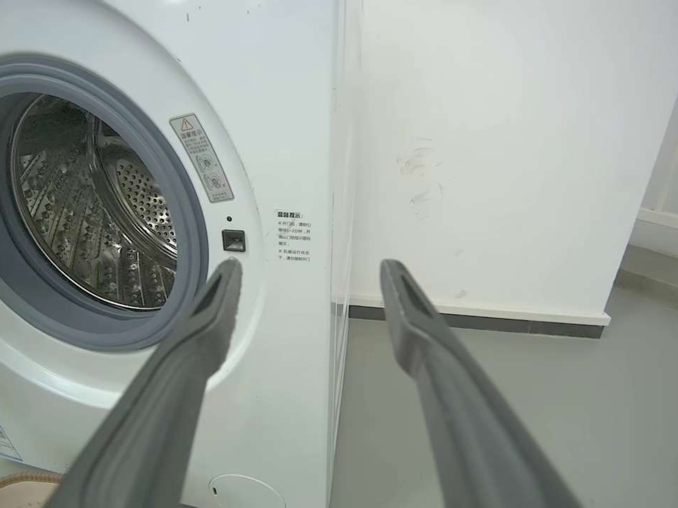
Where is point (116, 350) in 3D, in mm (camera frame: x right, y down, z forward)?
(-286, 125, 423)

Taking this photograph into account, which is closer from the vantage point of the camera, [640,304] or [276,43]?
[276,43]

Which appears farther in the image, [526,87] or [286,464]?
[526,87]

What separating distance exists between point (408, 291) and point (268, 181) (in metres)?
0.221

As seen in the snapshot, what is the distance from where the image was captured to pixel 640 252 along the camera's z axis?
55.05 inches

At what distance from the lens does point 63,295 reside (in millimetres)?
472

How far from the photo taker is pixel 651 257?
136.1 cm

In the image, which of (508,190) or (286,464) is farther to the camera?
(508,190)

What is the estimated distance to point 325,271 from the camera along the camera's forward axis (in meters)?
0.325

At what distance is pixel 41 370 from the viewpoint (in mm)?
453

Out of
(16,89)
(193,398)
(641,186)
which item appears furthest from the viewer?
(641,186)

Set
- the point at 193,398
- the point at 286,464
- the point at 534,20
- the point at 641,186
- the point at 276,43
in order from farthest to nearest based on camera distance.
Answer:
1. the point at 641,186
2. the point at 534,20
3. the point at 286,464
4. the point at 276,43
5. the point at 193,398

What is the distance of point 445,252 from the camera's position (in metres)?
0.949

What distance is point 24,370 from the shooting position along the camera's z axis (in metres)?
0.444

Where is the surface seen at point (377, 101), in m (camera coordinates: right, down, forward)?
(0.088, -0.355, 0.818)

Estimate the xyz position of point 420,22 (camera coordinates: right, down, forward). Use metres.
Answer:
(0.172, -0.490, 0.742)

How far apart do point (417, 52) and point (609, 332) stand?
93.2 cm

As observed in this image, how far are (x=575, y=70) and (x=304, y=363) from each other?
824 mm

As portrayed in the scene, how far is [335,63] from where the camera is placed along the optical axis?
10.10 inches

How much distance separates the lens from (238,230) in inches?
13.24

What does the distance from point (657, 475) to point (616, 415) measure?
14.0cm

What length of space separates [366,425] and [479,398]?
0.735 meters

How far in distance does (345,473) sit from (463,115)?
2.568ft
